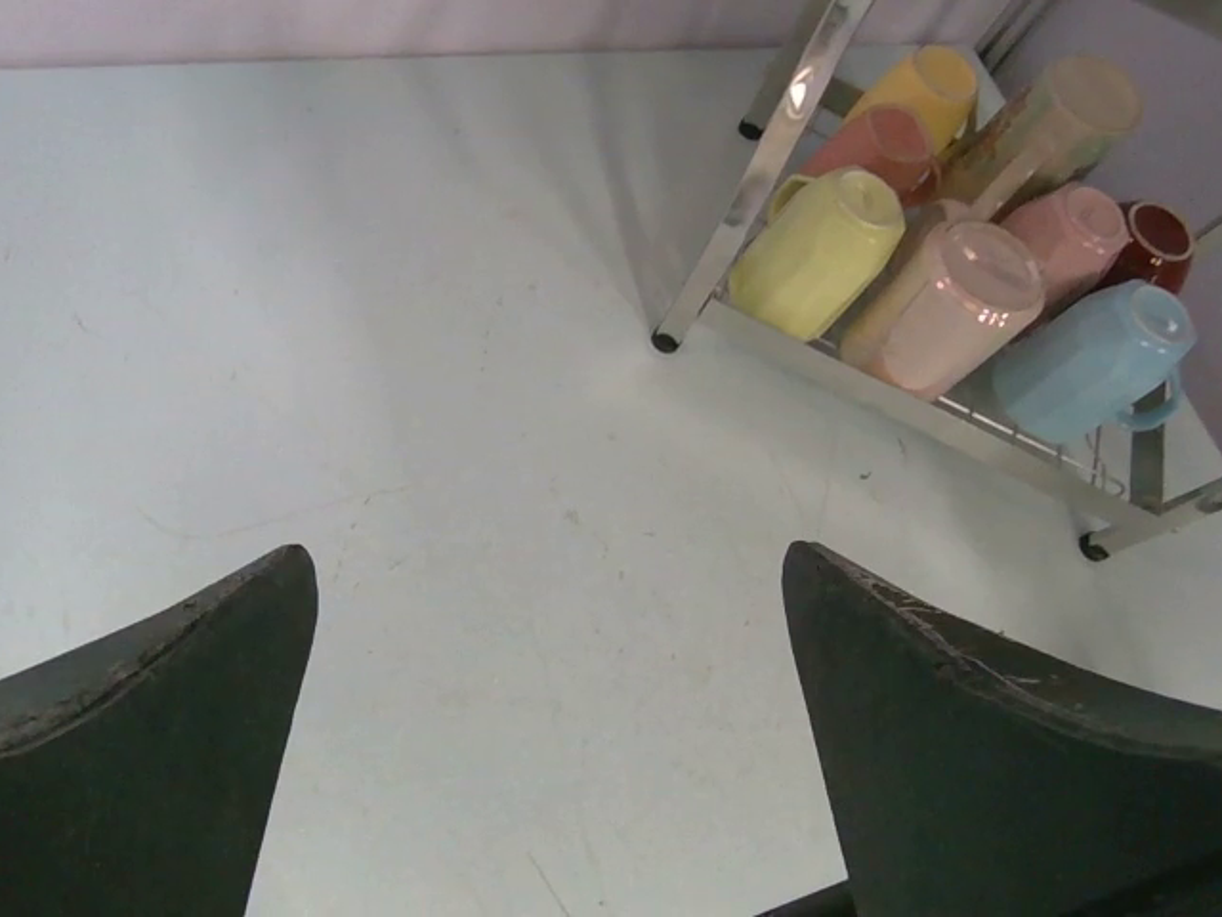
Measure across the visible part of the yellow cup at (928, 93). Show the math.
Physical size ≈ 7.0 cm
Edges: (883, 77), (973, 110)
Size in the image = √((973 - 883)² + (110 - 77)²) = 96 px
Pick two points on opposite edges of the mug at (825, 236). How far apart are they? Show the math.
Physical size ≈ 11.4 cm
Edges: (775, 325), (863, 170)
Size in the image = √((863 - 775)² + (325 - 170)²) = 178 px
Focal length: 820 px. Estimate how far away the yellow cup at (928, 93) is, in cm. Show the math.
Depth = focal length · physical size / size in the image = 820 · 7.0 / 96 = 59.8 cm
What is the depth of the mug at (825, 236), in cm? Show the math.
Depth = focal length · physical size / size in the image = 820 · 11.4 / 178 = 52.5 cm
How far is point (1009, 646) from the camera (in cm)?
9.5
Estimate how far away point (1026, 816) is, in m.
0.073
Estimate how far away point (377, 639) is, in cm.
50.7
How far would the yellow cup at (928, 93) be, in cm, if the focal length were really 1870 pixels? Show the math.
Depth = focal length · physical size / size in the image = 1870 · 7.0 / 96 = 136.4 cm
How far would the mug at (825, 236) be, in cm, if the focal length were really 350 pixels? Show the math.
Depth = focal length · physical size / size in the image = 350 · 11.4 / 178 = 22.4 cm
